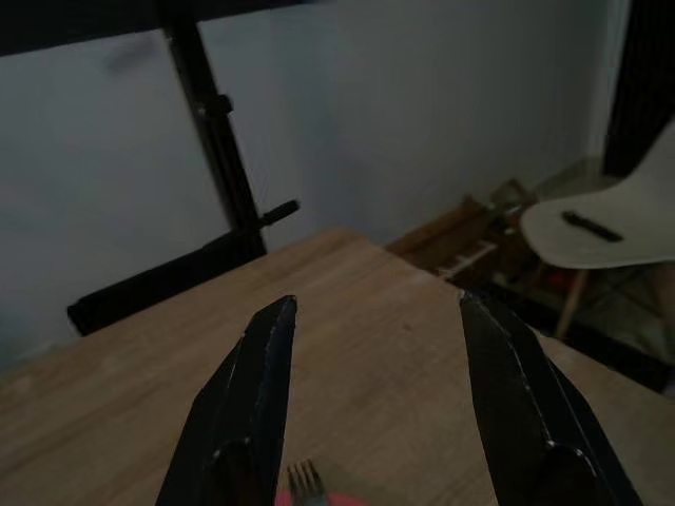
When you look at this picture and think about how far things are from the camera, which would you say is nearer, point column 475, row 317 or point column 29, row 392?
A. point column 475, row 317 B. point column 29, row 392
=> A.
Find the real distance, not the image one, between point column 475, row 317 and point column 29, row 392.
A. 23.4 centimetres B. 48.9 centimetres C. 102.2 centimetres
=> B.
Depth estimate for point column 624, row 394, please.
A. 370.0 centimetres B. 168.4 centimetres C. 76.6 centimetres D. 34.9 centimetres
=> D.
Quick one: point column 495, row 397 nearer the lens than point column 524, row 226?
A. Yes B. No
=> A.
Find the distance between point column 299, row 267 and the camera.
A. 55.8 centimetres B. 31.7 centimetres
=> A.
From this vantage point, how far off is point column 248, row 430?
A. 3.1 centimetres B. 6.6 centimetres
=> B.
